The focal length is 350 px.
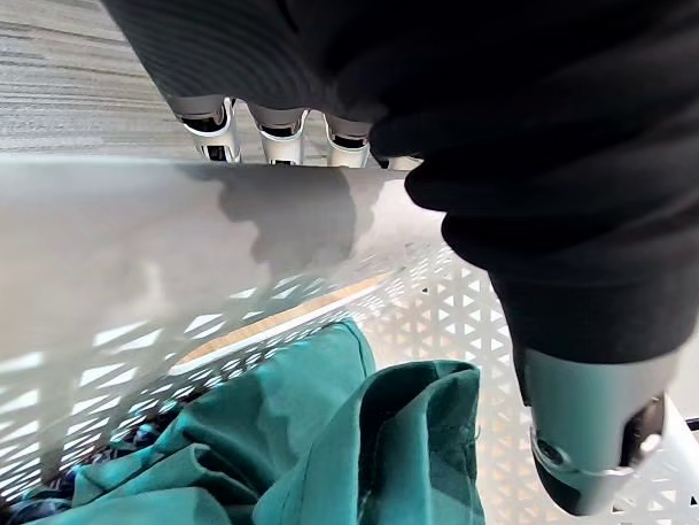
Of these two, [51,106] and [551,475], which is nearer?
[551,475]

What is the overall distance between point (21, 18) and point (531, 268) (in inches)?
43.20

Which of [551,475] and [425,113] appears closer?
[425,113]

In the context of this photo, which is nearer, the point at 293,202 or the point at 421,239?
the point at 293,202

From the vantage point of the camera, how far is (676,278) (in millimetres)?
46

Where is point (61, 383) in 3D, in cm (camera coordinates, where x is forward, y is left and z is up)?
(6.4, 5.2, -2.2)

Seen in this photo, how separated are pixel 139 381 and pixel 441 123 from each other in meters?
0.097

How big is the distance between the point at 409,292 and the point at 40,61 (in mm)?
902

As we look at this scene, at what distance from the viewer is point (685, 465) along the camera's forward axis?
0.152 m

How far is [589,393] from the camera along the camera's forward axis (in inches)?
2.49

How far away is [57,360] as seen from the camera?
5.6cm

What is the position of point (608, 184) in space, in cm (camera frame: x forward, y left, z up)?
(4.2, -3.2, 1.0)

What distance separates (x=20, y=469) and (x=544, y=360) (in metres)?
0.131

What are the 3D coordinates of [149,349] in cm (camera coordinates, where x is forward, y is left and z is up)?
(7.5, 4.2, -1.9)

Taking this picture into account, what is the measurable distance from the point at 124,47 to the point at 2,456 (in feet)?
3.497

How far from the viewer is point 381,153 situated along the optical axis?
0.207 ft

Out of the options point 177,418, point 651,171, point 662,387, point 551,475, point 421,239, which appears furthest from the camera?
point 177,418

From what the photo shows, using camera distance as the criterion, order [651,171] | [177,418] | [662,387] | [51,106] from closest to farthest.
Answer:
[651,171] → [662,387] → [177,418] → [51,106]

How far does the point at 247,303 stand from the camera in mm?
82

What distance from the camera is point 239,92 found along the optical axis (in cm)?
7.5

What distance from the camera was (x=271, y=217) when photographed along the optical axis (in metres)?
0.061

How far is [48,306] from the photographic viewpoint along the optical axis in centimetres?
4.7

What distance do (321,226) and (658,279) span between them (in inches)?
2.11
